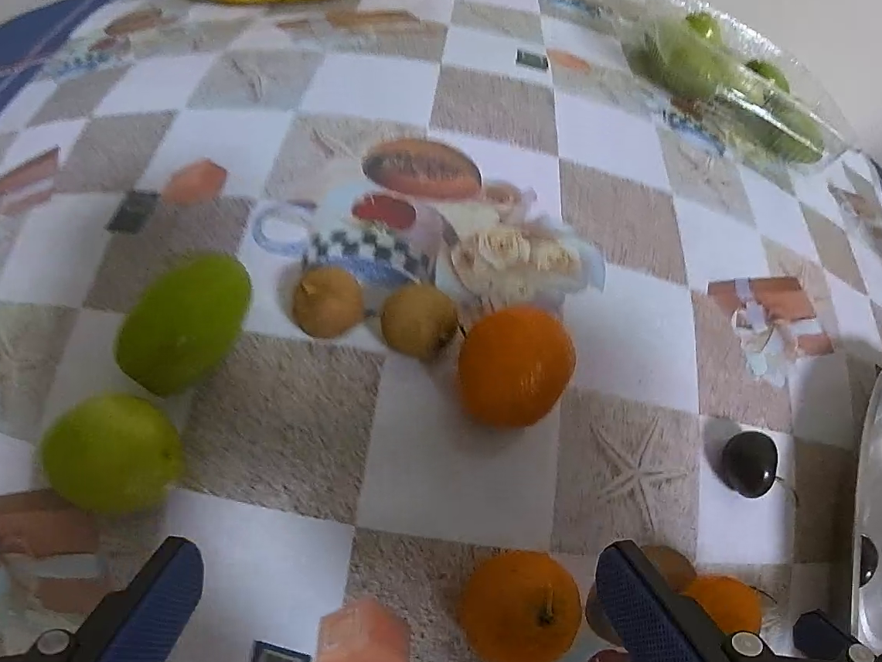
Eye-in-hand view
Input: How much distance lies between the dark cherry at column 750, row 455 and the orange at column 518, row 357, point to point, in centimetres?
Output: 11.1 centimetres
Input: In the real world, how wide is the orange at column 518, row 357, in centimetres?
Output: 3.5 centimetres
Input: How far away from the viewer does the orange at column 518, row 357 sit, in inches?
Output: 5.3 inches
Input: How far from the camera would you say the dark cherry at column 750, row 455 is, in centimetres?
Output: 14.9 centimetres
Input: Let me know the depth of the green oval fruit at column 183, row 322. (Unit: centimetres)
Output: 13.7 centimetres
